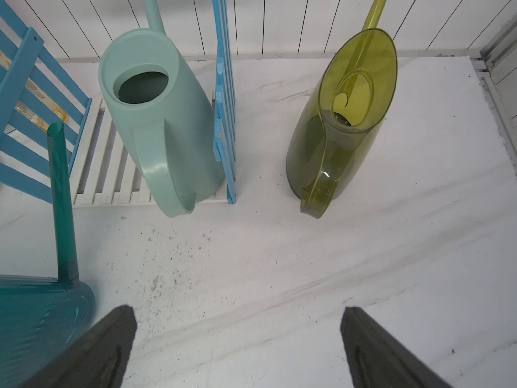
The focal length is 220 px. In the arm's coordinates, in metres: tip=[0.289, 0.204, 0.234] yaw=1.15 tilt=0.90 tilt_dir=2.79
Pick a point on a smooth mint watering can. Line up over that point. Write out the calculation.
Smooth mint watering can: pixel (157, 102)
Going straight down, the gripper lands at: (254, 307)
Gap right in the image ~ -0.080 m
Gap up in the image ~ 0.158 m
Image right, in the arm's axes = (cos(yaw), sin(yaw)) = (cos(1.15), sin(1.15)) = (0.408, 0.913)
Image up, in the arm's axes = (-sin(yaw), cos(yaw)) = (-0.913, 0.408)
Move = gap right * image right + gap up * image up = -0.080 * (0.408, 0.913) + 0.158 * (-0.913, 0.408) = (-0.177, -0.009) m
Target = tip + move = (0.289, 0.204) + (-0.177, -0.009) = (0.112, 0.195) m
Length of the move = sqrt((-0.177)**2 + (-0.009)**2) = 0.177 m
Already lined up (within 0.02 m)? 0.177 >= 0.02, so no
